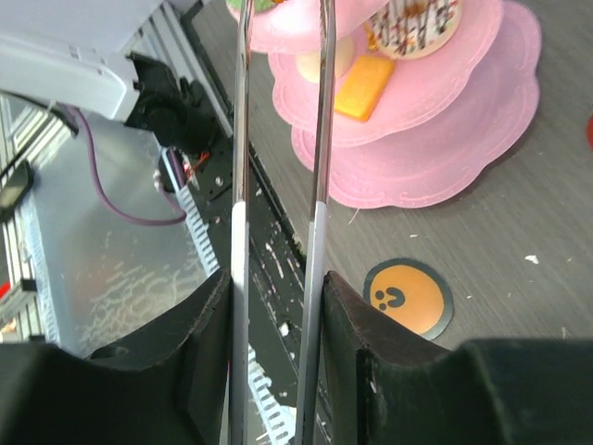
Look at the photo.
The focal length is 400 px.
**How much distance separates the camera from the spot at pixel (289,214)? A rough figure will do.**
Approximately 492 millimetres.

**closer one? the spot at pixel (574,370) / the spot at pixel (367,101)**
The spot at pixel (574,370).

**At what distance from the camera does the spot at pixel (503,169) appear? A rough figure will do.**
Approximately 384 millimetres.

**Work out how far the spot at pixel (375,82) is from the camera's viewpoint. A rough figure will do.**
Approximately 339 millimetres.

**What's the 3D distance the spot at pixel (87,302) to the spot at pixel (367,101)? A rough figure will do.**
Approximately 566 millimetres.

**What's the 3D distance the spot at pixel (482,25) to the spot at pixel (289,214)? A rough figure will do.**
Approximately 277 millimetres.

